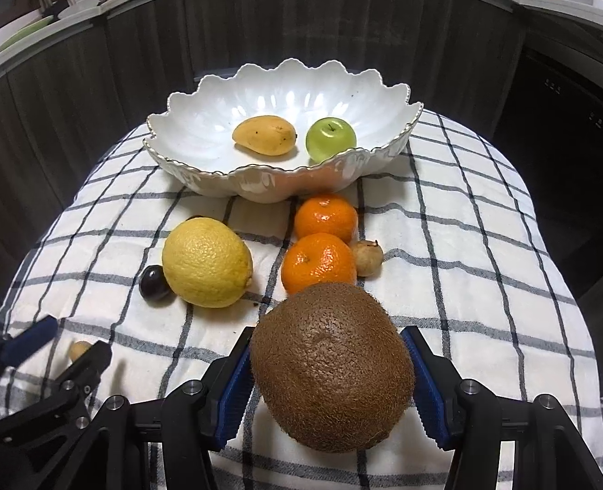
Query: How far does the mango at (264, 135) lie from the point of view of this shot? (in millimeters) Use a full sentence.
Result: From the lens, the mango at (264, 135) is about 263 millimeters away.
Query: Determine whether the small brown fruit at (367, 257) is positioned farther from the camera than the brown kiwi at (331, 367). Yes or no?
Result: Yes
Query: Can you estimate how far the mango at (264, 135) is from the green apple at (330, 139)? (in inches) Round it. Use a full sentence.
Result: A straight line from the green apple at (330, 139) to the mango at (264, 135) would be 3 inches long.
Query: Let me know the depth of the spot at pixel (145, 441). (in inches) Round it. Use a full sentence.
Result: Seen from the camera, the spot at pixel (145, 441) lies at a depth of 2 inches.
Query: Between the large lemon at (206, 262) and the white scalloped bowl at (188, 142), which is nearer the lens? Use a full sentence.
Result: Looking at the white scalloped bowl at (188, 142) and the large lemon at (206, 262), the camera sits closer to the large lemon.
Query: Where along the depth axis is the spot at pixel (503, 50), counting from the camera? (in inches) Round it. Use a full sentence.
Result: The spot at pixel (503, 50) lies at roughly 20 inches from the camera.
